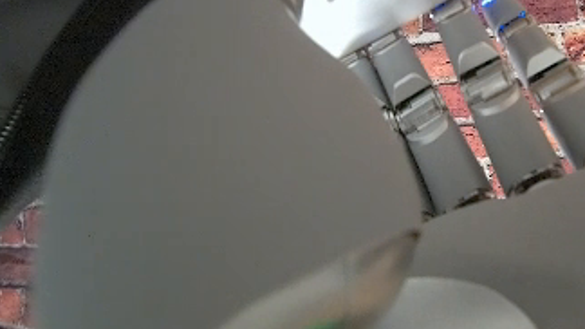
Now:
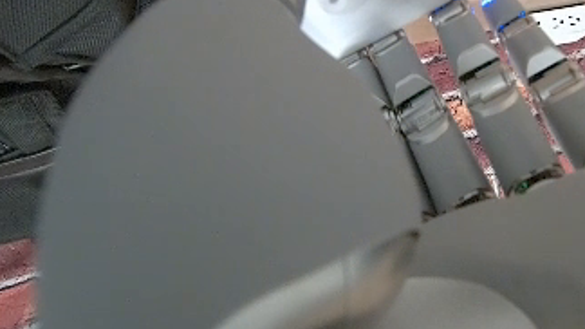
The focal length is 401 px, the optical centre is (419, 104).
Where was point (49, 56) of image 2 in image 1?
out of view
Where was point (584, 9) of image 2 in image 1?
out of view
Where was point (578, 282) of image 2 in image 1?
on the gripper
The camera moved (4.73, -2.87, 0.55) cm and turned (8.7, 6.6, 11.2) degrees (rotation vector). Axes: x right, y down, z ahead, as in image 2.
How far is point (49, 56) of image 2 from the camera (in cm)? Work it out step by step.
In image 1: out of view, so can't triangulate
Estimated depth ≈ 21.1 cm
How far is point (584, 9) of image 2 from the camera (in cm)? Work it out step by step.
In image 1: out of view, so can't triangulate
Estimated depth ≈ 68.6 cm
